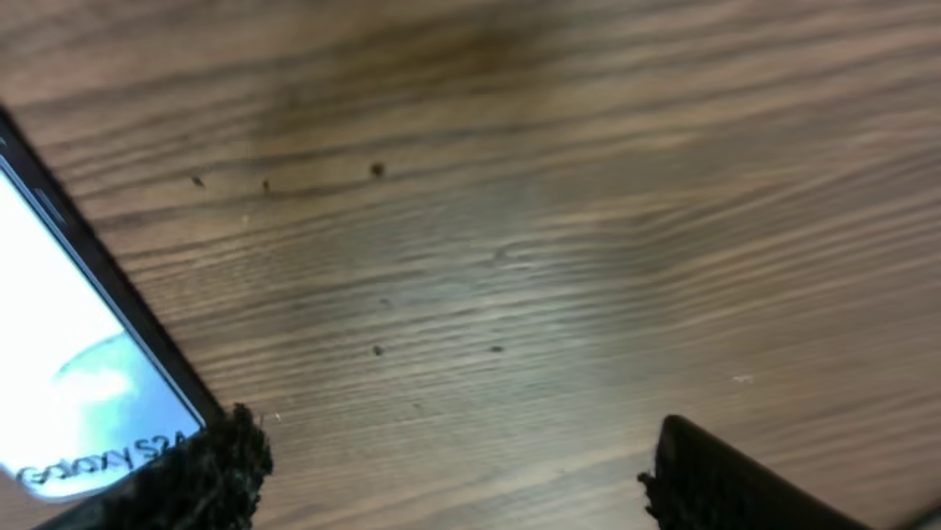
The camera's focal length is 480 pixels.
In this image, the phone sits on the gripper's left.
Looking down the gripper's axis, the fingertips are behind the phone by 4.1 cm.
